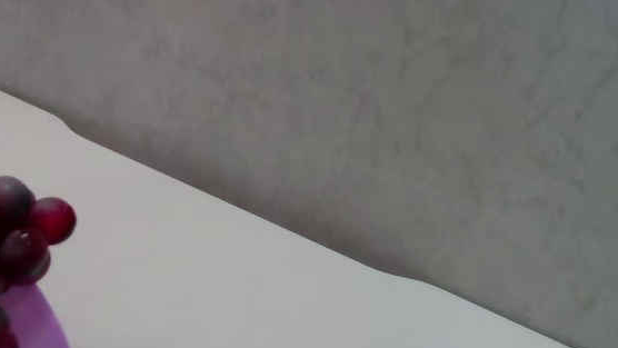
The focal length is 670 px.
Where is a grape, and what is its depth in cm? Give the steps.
Pixel: (51, 215)
Endpoints: (37, 201), (69, 235)
Size in the image = √((69 - 37)² + (235 - 201)²) = 47 px
Real size ≈ 1.6 cm
Depth = focal length · real size / size in the image = 670 · 1.6 / 47 = 22.8 cm
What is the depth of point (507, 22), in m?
0.53
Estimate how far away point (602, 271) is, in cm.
54.0
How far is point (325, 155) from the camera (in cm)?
59.9
